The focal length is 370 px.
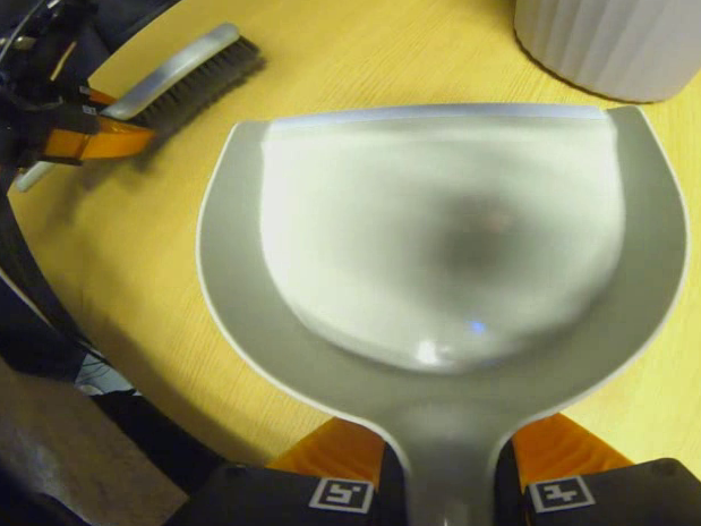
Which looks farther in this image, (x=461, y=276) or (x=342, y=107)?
(x=342, y=107)

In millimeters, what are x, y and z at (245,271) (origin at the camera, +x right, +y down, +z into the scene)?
(-50, 5, 165)

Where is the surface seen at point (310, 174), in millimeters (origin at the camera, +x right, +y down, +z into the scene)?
(-22, -50, 180)

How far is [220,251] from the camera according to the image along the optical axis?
157mm

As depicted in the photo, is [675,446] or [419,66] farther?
[419,66]

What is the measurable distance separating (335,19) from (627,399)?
18.34 inches

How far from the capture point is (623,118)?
4.87 inches

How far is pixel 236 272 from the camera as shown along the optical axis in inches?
6.31

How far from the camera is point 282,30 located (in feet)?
1.052

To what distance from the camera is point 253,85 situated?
30.1cm

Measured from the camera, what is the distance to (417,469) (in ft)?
0.300

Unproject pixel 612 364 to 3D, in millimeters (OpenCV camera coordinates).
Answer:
(85, 42, 94)

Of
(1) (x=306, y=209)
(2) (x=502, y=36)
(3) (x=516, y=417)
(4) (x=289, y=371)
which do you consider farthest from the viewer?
(2) (x=502, y=36)

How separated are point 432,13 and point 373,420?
39.3cm

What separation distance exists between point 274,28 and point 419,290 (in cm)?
37.2

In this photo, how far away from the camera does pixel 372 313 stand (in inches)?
6.45

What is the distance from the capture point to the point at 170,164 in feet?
0.990

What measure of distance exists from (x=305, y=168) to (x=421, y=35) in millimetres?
225

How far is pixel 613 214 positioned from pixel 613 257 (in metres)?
0.024

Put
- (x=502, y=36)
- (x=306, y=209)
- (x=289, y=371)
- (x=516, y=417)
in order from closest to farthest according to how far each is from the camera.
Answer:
(x=516, y=417) < (x=289, y=371) < (x=306, y=209) < (x=502, y=36)

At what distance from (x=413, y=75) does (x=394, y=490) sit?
311 millimetres

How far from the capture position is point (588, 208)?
137mm
